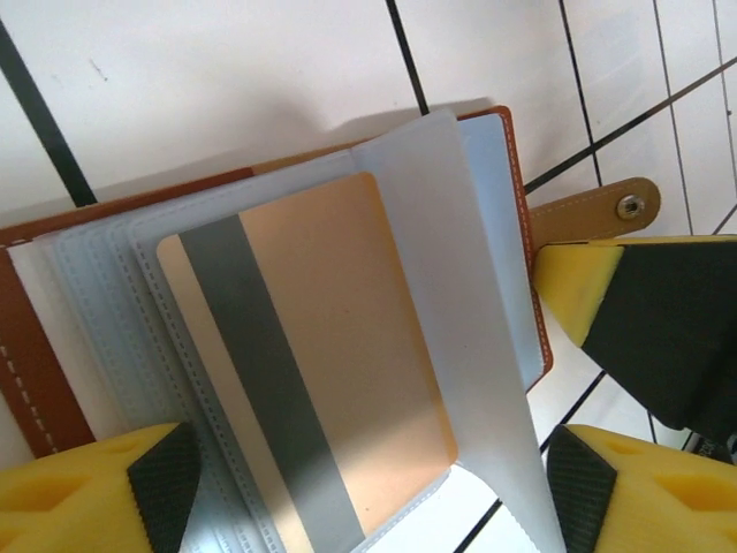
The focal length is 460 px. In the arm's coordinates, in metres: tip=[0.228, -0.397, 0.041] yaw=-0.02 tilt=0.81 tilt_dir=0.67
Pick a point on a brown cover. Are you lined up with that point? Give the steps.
Brown cover: pixel (35, 346)
Spot straight below the gripper: (330, 426)
Gap right in the picture ≈ -0.056 m
Gap up in the picture ≈ 0.021 m
Picture right, in the arm's axes = (cos(yaw), sin(yaw)) = (cos(-0.02), sin(-0.02)) = (1.000, -0.020)
Picture up, in the arm's axes = (-sin(yaw), cos(yaw)) = (0.020, 1.000)
Move = gap right × picture right + gap up × picture up = -0.056 × (1.000, -0.020) + 0.021 × (0.020, 1.000) = (-0.056, 0.022) m
Target = tip + move = (0.228, -0.397) + (-0.056, 0.022) = (0.172, -0.375) m
Distance to move = √((-0.056)² + 0.022²) = 0.060 m
Lined up (within 0.02 m)? 0.060 ≥ 0.02, so no
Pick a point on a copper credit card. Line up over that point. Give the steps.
Copper credit card: pixel (323, 346)
Spot straight below the gripper: (330, 426)
Gap right in the picture ≈ -0.002 m
Gap up in the picture ≈ 0.019 m
Picture right, in the arm's axes = (cos(yaw), sin(yaw)) = (cos(-0.02), sin(-0.02)) = (1.000, -0.020)
Picture up, in the arm's axes = (-sin(yaw), cos(yaw)) = (0.020, 1.000)
Move = gap right × picture right + gap up × picture up = -0.002 × (1.000, -0.020) + 0.019 × (0.020, 1.000) = (-0.002, 0.019) m
Target = tip + move = (0.228, -0.397) + (-0.002, 0.019) = (0.226, -0.378) m
Distance to move = √((-0.002)² + 0.019²) = 0.019 m
Lined up before moving (within 0.02 m)? 0.019 < 0.02, so yes
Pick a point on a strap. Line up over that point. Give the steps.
Strap: pixel (599, 207)
Spot straight below the gripper: (330, 426)
Gap right in the picture ≈ 0.117 m
Gap up in the picture ≈ 0.062 m
Picture right, in the arm's axes = (cos(yaw), sin(yaw)) = (cos(-0.02), sin(-0.02)) = (1.000, -0.020)
Picture up, in the arm's axes = (-sin(yaw), cos(yaw)) = (0.020, 1.000)
Move = gap right × picture right + gap up × picture up = 0.117 × (1.000, -0.020) + 0.062 × (0.020, 1.000) = (0.118, 0.060) m
Target = tip + move = (0.228, -0.397) + (0.118, 0.060) = (0.346, -0.337) m
Distance to move = √(0.118² + 0.060²) = 0.132 m
Lined up before moving (within 0.02 m)? 0.132 ≥ 0.02, so no
